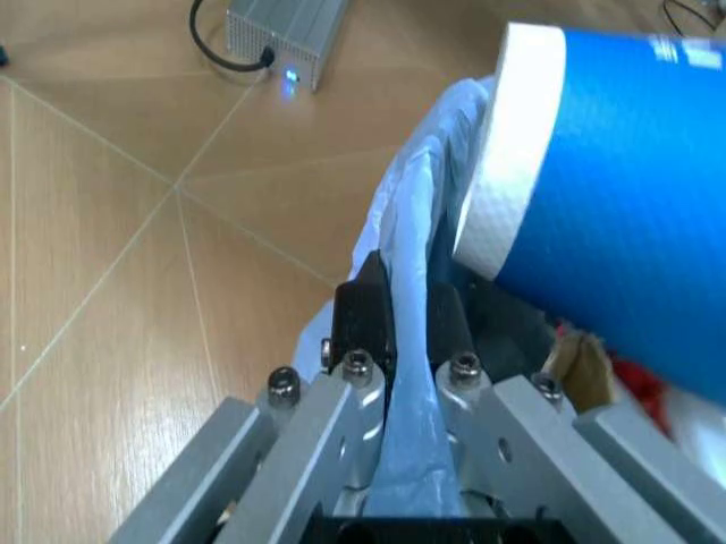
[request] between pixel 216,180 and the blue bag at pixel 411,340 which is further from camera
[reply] pixel 216,180
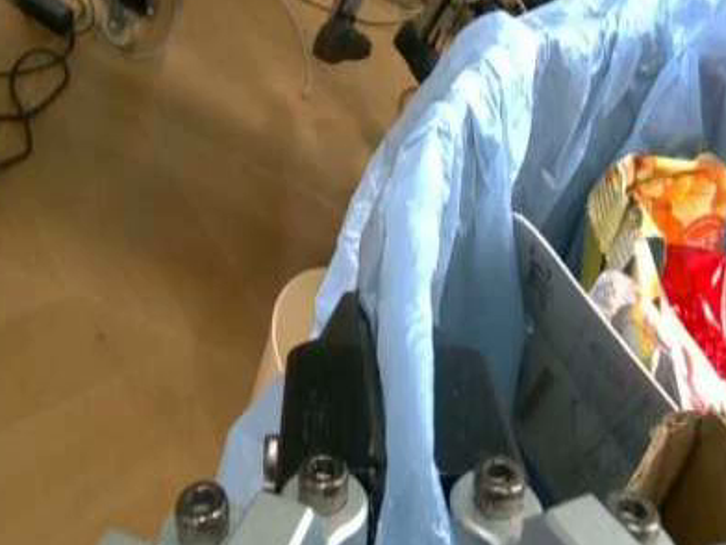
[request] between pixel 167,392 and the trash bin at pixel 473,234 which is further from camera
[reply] pixel 167,392
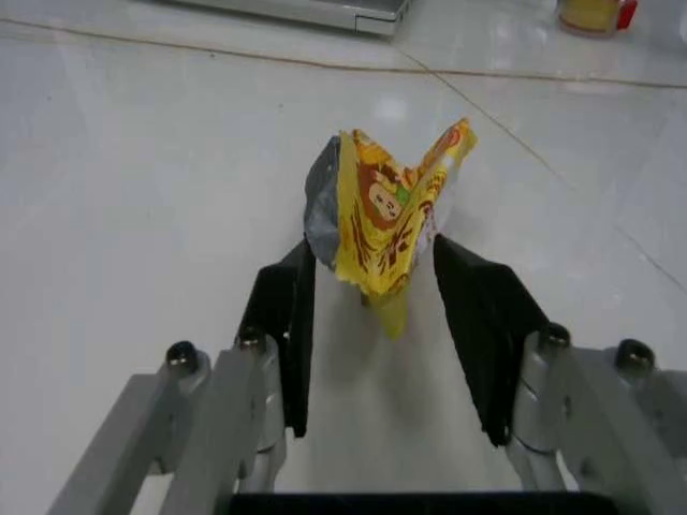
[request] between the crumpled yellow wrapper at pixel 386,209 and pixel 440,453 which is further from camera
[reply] crumpled yellow wrapper at pixel 386,209
